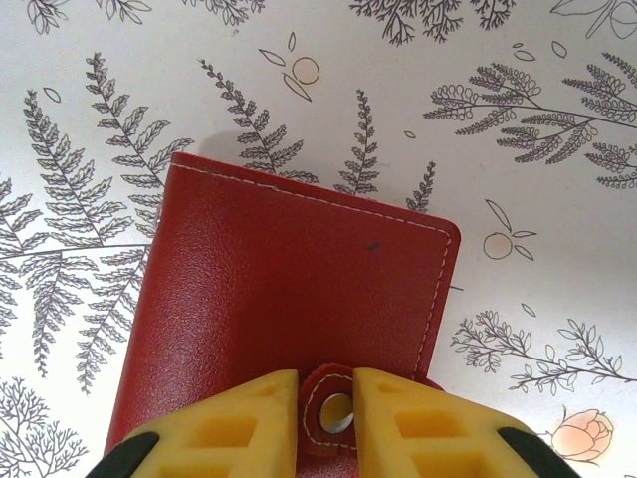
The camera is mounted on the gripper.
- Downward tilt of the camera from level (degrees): 85
